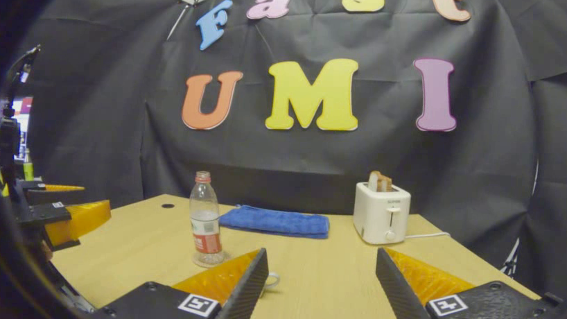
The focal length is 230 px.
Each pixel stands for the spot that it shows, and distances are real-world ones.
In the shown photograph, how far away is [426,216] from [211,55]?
125.7 cm

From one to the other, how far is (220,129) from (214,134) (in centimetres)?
3.7

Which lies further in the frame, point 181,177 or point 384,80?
point 181,177

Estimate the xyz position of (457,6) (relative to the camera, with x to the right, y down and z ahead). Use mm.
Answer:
(722, -783, 515)

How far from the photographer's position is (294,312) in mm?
291

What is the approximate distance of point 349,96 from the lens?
757 mm

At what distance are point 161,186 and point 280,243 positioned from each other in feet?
2.474

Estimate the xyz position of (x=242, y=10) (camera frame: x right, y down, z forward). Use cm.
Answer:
(-26.4, -88.7, 92.3)

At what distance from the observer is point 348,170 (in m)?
0.769

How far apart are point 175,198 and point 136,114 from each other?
524 millimetres

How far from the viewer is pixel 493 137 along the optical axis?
514mm

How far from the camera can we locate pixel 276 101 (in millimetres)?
853

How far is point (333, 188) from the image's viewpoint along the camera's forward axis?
80.1 cm

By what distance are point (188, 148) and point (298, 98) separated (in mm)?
544

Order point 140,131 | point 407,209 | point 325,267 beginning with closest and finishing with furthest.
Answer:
point 325,267, point 407,209, point 140,131

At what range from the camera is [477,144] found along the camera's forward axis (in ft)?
1.808

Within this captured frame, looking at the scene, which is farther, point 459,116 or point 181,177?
point 181,177

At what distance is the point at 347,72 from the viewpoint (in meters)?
0.753

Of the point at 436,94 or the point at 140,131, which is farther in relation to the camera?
the point at 140,131

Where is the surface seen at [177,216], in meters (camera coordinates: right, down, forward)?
(-0.388, 0.229, 0.710)

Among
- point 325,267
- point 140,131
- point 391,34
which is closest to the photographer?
point 325,267

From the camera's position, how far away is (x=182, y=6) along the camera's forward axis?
1.018 metres

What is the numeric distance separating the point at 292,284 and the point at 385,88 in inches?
29.39
